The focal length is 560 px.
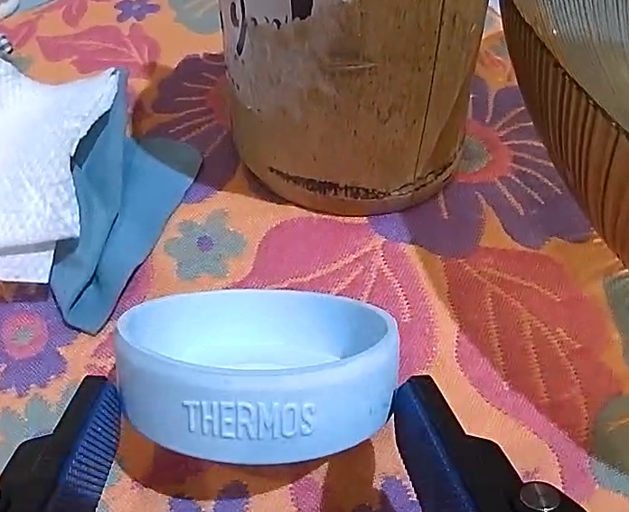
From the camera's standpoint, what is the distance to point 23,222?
0.171 m

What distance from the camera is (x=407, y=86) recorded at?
0.524ft

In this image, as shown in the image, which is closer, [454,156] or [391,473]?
[391,473]

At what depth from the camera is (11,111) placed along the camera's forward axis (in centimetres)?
20.8

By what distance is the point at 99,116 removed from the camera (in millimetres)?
196

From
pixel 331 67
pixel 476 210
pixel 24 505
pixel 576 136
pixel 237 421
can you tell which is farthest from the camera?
pixel 476 210

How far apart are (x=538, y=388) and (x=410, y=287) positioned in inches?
2.09

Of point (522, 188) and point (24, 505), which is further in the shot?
point (522, 188)

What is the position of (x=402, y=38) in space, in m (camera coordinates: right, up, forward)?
(0.026, 0.060, 0.146)

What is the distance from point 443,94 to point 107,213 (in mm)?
121

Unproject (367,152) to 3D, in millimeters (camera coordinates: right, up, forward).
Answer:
(17, 33, 178)

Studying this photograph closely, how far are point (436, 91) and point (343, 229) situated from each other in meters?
0.059

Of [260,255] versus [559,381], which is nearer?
[559,381]

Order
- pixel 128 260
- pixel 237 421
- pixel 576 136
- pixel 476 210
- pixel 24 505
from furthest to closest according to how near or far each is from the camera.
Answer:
pixel 476 210
pixel 128 260
pixel 576 136
pixel 237 421
pixel 24 505

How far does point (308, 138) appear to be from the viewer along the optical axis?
17.8cm

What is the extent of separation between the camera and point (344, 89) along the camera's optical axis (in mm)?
160

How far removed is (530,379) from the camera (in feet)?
0.519

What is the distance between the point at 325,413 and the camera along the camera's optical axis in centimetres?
10.3

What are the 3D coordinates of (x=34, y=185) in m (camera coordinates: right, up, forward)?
(-0.097, 0.024, 0.176)

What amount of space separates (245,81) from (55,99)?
94 millimetres

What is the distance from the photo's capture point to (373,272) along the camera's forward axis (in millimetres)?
184

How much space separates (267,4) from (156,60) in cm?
14.4

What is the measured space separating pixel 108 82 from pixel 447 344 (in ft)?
0.552
